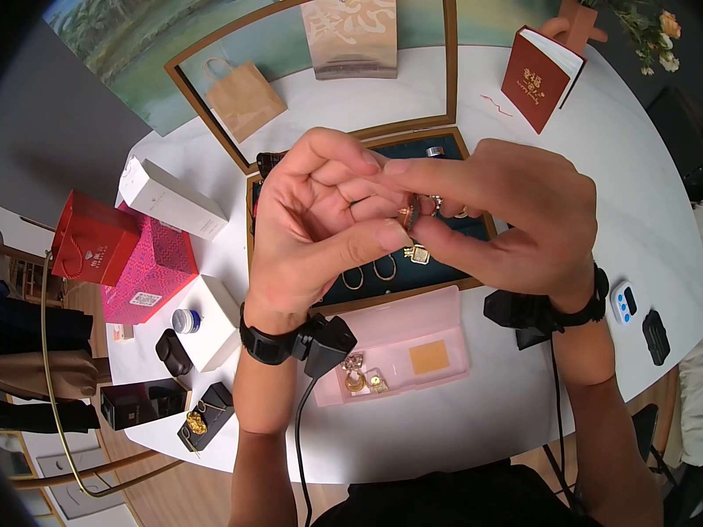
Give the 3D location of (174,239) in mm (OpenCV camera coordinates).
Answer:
(-318, -44, 407)

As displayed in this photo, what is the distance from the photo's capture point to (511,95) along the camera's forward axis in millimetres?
375

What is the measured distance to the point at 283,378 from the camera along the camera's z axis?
249mm

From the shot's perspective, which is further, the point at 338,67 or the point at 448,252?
the point at 338,67

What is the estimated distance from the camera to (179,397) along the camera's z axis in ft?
1.22

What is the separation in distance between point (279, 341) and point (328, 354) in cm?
4.1

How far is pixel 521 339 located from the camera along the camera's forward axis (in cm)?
29.8

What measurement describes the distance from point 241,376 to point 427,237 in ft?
0.79

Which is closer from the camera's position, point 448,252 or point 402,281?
point 448,252

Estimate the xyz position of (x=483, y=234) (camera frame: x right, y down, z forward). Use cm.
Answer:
(6.7, -1.6, 12.7)

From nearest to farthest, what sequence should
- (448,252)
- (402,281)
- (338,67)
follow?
1. (448,252)
2. (402,281)
3. (338,67)

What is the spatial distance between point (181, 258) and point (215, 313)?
139 mm

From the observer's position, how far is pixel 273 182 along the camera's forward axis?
0.15 metres

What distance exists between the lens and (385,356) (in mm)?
346

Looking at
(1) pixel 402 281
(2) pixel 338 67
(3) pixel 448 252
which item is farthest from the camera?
(2) pixel 338 67

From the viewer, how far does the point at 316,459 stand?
0.34m

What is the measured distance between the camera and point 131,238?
36.4cm

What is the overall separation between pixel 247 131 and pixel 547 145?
60.3 centimetres

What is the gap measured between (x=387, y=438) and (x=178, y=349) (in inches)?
14.71

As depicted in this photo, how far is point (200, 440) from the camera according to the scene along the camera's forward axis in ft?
1.16

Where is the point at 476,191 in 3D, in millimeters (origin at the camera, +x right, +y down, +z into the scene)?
(45, -26, 88)

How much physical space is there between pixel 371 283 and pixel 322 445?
0.851 feet
